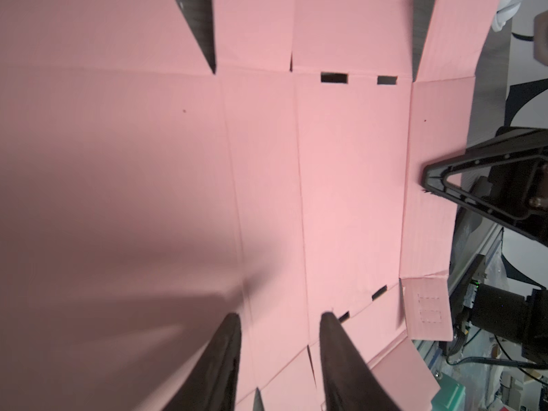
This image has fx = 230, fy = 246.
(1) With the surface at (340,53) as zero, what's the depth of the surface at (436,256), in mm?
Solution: ~73 millimeters.
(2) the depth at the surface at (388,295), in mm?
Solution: ~198 millimeters.
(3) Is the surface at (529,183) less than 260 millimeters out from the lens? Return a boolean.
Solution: True
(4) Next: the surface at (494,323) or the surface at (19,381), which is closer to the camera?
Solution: The surface at (19,381).
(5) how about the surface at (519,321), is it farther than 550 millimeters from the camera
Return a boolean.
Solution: False
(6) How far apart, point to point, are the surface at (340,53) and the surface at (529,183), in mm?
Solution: ~147 millimeters.
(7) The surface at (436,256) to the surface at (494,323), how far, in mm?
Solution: ~250 millimeters.
